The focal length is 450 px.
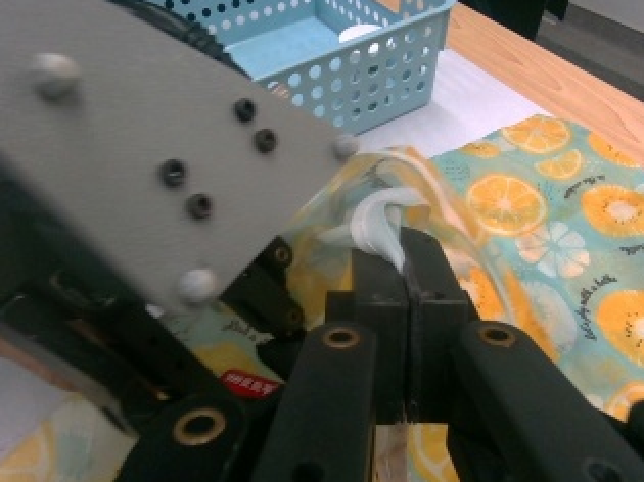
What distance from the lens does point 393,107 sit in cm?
33.9

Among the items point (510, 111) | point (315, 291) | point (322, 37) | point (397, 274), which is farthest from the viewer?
point (322, 37)

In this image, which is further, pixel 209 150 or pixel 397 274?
pixel 397 274

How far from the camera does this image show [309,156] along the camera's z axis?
0.082 m

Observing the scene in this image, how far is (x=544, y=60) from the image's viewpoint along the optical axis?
1.370ft

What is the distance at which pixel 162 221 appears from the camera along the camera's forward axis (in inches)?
2.61

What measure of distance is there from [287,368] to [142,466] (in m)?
0.097

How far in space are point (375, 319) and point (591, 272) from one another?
20.4 centimetres

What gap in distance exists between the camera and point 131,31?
0.064 meters

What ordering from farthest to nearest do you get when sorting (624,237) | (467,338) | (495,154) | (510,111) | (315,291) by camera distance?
(510,111) → (495,154) → (624,237) → (315,291) → (467,338)

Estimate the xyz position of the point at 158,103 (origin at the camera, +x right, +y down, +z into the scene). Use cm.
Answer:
(-2.4, -2.0, 6.6)

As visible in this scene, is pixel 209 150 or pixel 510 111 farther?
pixel 510 111

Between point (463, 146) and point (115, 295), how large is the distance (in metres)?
0.277

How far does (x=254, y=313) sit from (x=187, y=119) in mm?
94

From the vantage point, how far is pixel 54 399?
0.792ft

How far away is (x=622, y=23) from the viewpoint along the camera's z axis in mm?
1423

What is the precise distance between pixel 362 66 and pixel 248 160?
247 mm

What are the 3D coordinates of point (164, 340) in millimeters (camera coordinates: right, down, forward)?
(-34, 22, 100)

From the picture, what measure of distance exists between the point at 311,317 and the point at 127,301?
7.7 cm

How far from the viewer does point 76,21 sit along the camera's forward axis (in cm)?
6.0

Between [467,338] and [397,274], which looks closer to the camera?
[467,338]

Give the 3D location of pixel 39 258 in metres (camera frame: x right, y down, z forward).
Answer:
(-0.052, 0.003, 0.085)

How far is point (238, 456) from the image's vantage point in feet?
0.215
